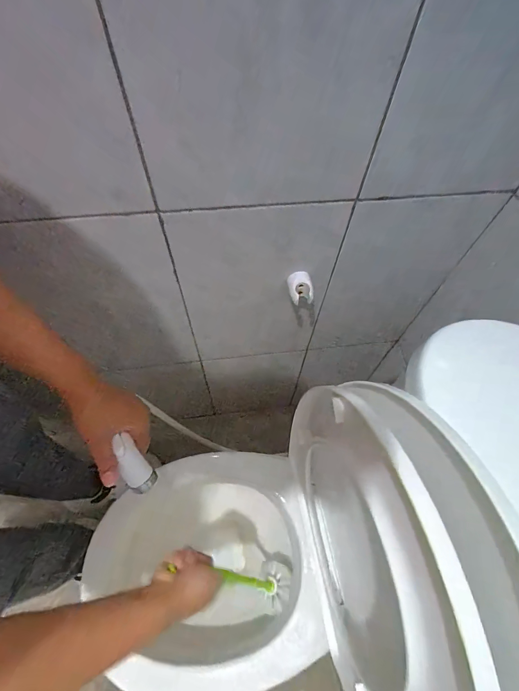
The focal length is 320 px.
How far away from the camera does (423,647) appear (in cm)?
23.0

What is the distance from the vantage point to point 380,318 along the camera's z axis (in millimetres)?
669

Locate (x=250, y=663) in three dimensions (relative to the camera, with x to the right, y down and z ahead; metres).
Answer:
(-0.014, 0.477, 0.480)

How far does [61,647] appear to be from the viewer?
270 mm

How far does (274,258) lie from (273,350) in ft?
0.984

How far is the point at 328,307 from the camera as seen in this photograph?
2.218ft

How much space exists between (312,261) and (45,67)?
36.0cm

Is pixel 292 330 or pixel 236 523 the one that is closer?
pixel 292 330

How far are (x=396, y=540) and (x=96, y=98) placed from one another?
44.4 centimetres

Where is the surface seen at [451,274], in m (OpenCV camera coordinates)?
(0.336, -0.123, 0.560)

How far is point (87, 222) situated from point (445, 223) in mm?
482

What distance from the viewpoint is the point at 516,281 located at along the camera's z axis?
521 mm

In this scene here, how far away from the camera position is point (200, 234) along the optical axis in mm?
444

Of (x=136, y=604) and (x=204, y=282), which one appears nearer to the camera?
(x=136, y=604)

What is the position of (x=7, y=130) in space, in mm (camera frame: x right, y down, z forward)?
(-235, -201, 299)

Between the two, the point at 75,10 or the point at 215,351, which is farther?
the point at 215,351

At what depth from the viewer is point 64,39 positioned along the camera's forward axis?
0.823 ft

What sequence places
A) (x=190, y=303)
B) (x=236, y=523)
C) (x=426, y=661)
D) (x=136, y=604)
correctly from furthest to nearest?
(x=236, y=523) → (x=190, y=303) → (x=136, y=604) → (x=426, y=661)

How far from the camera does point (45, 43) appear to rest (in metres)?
0.255

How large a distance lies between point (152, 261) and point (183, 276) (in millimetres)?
73

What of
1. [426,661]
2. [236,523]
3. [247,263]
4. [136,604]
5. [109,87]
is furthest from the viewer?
[236,523]

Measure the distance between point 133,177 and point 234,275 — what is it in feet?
0.679

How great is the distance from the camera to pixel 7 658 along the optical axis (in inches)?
9.72
